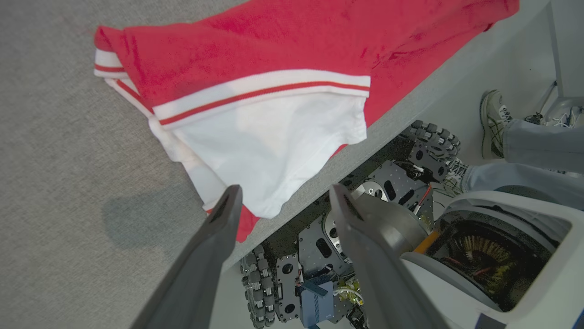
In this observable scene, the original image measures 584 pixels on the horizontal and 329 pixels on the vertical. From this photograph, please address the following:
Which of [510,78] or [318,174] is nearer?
[318,174]

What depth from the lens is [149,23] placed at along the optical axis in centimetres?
14.4

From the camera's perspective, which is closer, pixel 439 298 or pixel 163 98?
pixel 163 98

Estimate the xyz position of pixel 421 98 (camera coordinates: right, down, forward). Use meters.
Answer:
(0.164, -0.097, 0.282)

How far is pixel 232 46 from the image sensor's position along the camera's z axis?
0.153 metres

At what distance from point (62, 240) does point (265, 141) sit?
161mm

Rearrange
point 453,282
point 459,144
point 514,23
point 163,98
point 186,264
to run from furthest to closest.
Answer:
point 459,144 > point 514,23 > point 453,282 > point 163,98 > point 186,264

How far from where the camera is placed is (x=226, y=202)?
9.1 centimetres

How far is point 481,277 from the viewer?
10.55 inches

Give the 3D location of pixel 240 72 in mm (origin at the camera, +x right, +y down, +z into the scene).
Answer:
(-38, -73, 158)

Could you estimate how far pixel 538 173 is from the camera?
651 millimetres

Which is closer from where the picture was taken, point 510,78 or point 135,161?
point 135,161

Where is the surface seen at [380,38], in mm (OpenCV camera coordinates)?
(80, -125, 201)

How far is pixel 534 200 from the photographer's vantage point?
0.260m

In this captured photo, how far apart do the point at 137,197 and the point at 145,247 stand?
0.041 meters

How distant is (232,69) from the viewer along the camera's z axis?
0.513 ft

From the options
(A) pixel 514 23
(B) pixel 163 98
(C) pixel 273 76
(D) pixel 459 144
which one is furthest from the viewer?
(D) pixel 459 144

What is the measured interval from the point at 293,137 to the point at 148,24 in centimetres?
12.8

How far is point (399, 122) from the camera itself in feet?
0.898

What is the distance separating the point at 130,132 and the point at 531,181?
3.221 feet

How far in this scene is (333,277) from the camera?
52.9 cm

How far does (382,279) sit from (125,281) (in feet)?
0.654

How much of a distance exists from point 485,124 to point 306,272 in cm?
99.6
